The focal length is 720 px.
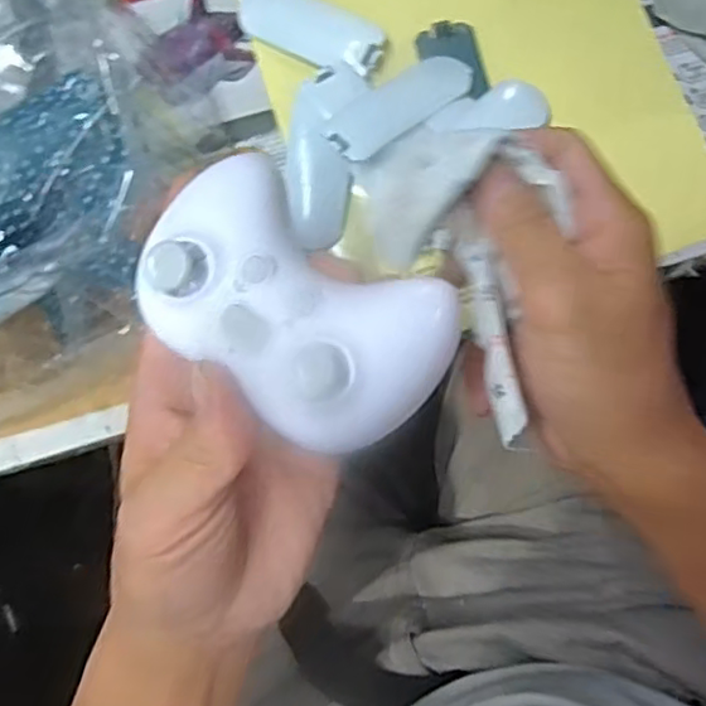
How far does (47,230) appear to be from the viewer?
35.4 cm

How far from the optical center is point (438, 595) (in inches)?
18.93

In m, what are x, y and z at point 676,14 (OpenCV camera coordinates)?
(0.176, -0.184, 0.346)

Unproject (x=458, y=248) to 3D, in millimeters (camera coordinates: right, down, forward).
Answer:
(42, -40, 266)

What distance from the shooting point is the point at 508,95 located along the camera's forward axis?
1.183 feet

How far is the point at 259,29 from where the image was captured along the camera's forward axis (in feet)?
1.29

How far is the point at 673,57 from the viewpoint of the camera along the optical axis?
1.147ft

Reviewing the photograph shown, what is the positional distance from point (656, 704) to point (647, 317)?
0.914 feet

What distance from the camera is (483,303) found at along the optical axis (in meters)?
0.25

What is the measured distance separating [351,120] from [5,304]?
6.76 inches

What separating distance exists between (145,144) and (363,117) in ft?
0.36

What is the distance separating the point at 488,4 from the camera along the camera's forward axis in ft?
1.25

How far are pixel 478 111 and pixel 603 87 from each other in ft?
0.25

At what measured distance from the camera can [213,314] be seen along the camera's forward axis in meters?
0.25

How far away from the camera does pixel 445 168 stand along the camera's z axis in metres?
0.25

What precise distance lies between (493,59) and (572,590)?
33.1 centimetres

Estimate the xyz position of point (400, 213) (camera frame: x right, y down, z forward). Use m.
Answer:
(0.019, -0.050, 0.251)
